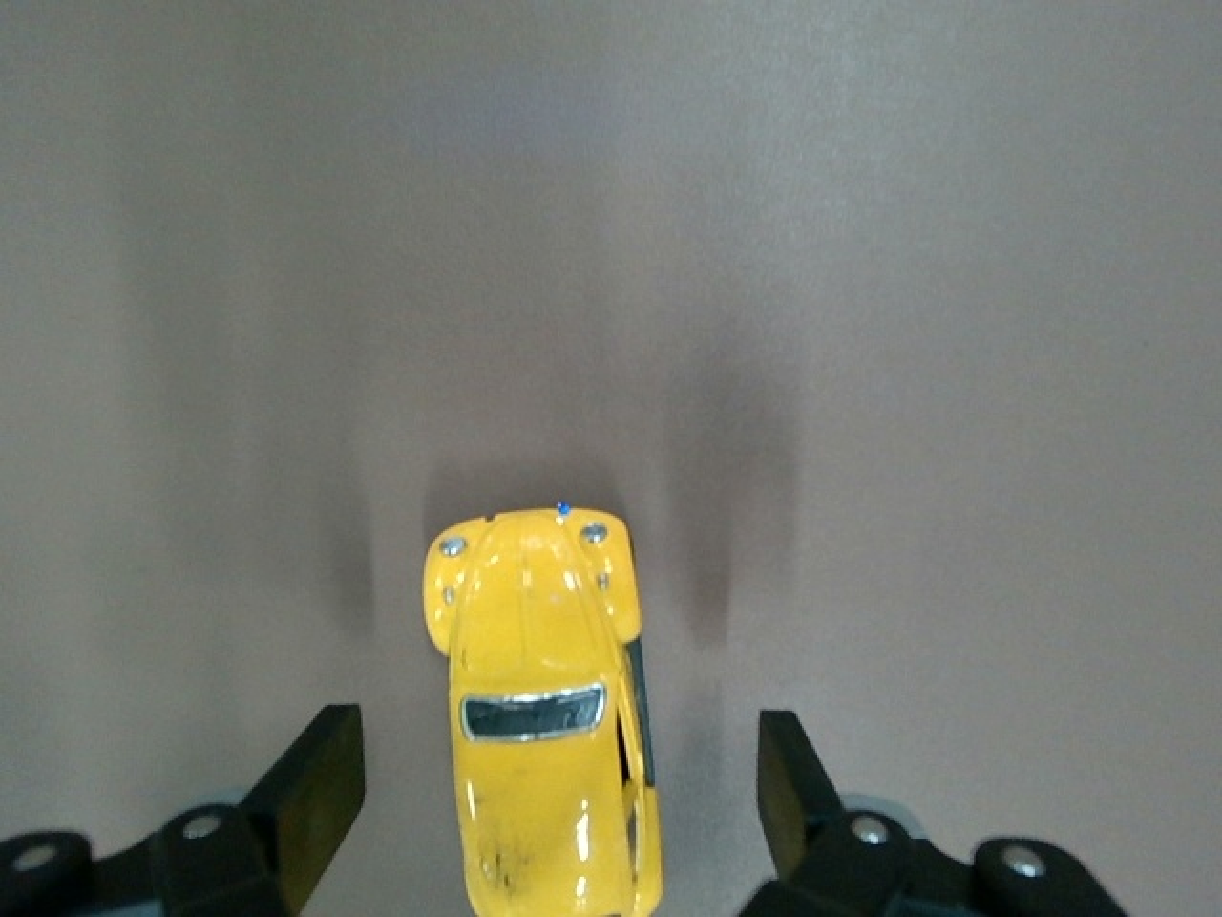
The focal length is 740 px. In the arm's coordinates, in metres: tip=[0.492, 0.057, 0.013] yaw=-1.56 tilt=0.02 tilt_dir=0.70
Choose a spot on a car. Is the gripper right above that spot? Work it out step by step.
Car: at (547, 736)
Going straight down, the gripper lands at: (567, 730)
Offset right in the image: about -0.002 m
Offset up in the image: about 0.008 m
Image right, in the arm's axes = (cos(yaw), sin(yaw)) = (cos(-1.56), sin(-1.56)) = (0.011, -1.000)
Image up, in the arm's axes = (-sin(yaw), cos(yaw)) = (1.000, 0.011)
Move = offset right * image right + offset up * image up = -0.002 * (0.011, -1.000) + 0.008 * (1.000, 0.011) = (0.008, 0.002) m
Target = tip + move = (0.492, 0.057) + (0.008, 0.002) = (0.500, 0.059) m
Distance to move = sqrt(0.008^2 + 0.002^2) = 0.008 m
Lined up (within 0.02 m)? 0.008 < 0.02, so yes
